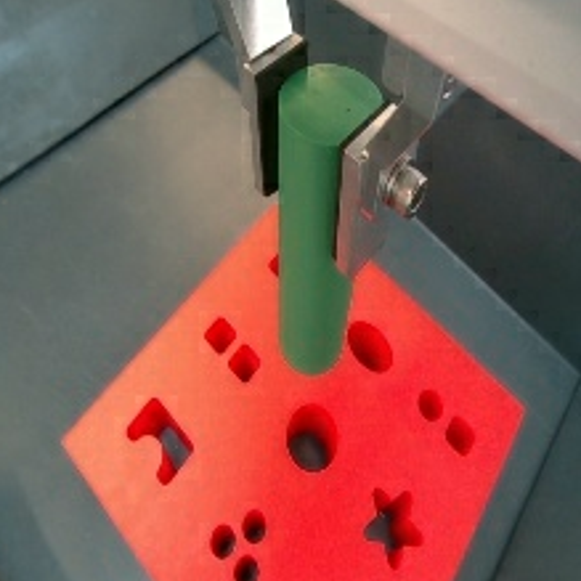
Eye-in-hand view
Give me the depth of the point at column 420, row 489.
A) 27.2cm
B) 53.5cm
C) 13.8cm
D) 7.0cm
A

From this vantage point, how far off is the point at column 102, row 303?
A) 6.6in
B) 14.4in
B

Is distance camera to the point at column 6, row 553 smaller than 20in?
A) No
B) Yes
B

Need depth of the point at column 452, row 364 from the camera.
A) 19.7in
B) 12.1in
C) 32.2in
B

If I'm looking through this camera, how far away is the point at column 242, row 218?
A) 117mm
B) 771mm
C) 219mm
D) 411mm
D

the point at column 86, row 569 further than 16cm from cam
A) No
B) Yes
B

